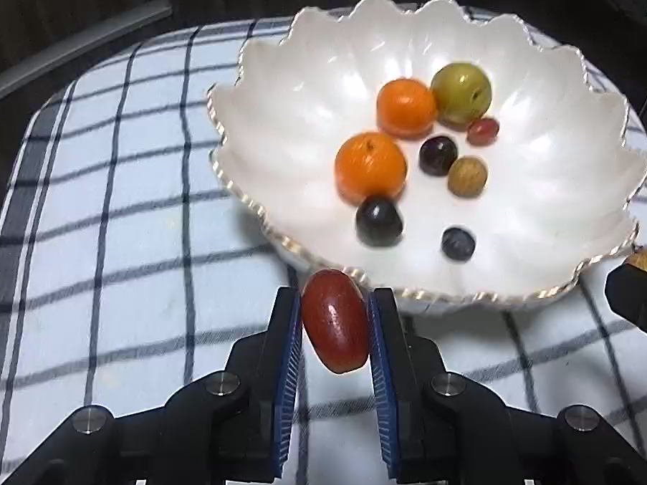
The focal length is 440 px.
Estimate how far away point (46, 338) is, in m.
0.215
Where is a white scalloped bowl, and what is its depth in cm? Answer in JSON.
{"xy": [552, 210], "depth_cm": 27.1}
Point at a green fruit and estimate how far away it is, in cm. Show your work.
Pixel: (460, 88)
Edge pixels: (454, 63), (470, 121)
Apparent size = sqrt((470 - 454)^2 + (121 - 63)^2) = 60 px
Physical size ≈ 4.5 cm
Distance from the camera = focal length * physical size / apparent size = 440 * 4.5 / 60 = 33.0 cm
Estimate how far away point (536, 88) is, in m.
0.325
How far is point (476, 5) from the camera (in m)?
0.667
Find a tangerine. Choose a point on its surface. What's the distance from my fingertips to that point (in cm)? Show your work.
Where the fingertips would meet: at (332, 304), depth ≈ 13.1 cm
Tangerine: at (368, 162), depth ≈ 26.3 cm
Forward = object depth - fingertip depth = 26.3 - 13.1 = 13.2 cm
Right of the fingertips ≈ 2.1 cm
Down from the fingertips ≈ -5.1 cm
Straight-line distance = sqrt(forward^2 + right^2 + down^2) = sqrt(13.2^2 + 2.1^2 + (-5.1)^2) = 14.3 cm
